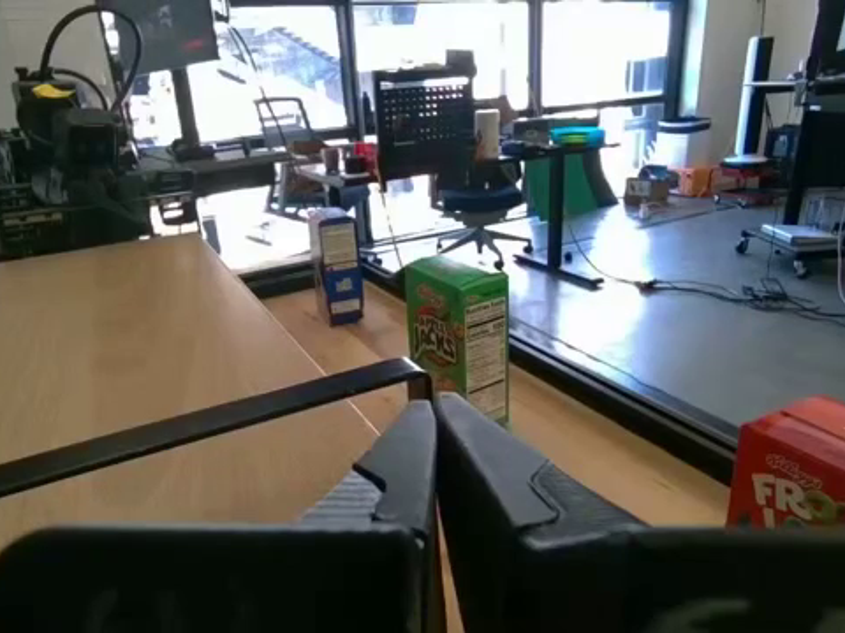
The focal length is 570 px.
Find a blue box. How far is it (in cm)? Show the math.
Position in the image: (333, 247)
Endpoints: (329, 207), (344, 323)
Span in pixels = sqrt((344 - 329)**2 + (323 - 207)**2) = 117 px
Physical span ~ 13.4 cm
Depth = focal length * physical span / span in pixels = 570 * 13.4 / 117 = 65.3 cm
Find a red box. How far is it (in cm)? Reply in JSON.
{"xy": [835, 468], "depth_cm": 19.8}
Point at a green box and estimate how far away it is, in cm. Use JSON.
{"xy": [455, 292], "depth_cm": 38.7}
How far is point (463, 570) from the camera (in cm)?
8.0
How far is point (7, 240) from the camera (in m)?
0.491
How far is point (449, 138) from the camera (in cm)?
279.2
